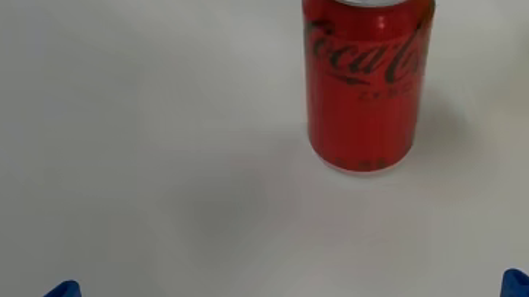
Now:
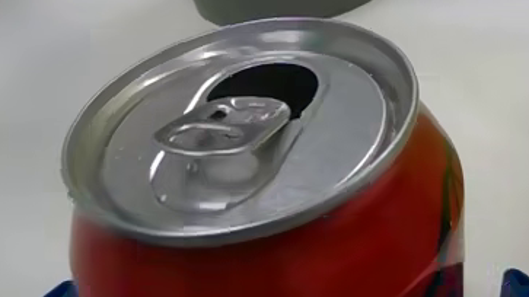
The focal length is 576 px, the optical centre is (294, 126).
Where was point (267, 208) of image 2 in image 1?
[370, 1]
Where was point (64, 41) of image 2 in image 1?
out of view
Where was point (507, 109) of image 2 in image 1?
[514, 16]
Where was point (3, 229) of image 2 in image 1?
[200, 3]
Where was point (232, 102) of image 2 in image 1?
out of view
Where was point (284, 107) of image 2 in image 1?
out of view
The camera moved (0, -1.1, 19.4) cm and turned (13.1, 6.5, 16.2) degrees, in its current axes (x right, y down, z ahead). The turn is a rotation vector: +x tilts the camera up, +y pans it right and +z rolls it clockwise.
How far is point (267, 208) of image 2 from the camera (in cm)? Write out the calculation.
Same point in image 1: (370, 1)
Lens distortion: small
Without the rotation = (370, 1) rotated by (-13.1, -6.5, -16.2) degrees = (285, 127)
Shift in y = 127 - 208 = -81 px
Pixels from centre = 127 - 126 = 1 px
Depth = (focal length * move down - pixels from centre * move ahead) / shift = (576 * (-1.1) - 1 * 19.4) / (-81) = (-633.6 - 19.4) / (-81) = -653 / (-81) = 8.1 cm
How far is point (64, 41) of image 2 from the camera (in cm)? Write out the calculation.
Same point in image 1: out of view, so can't triangulate
Depth by eye ~ 45.3 cm
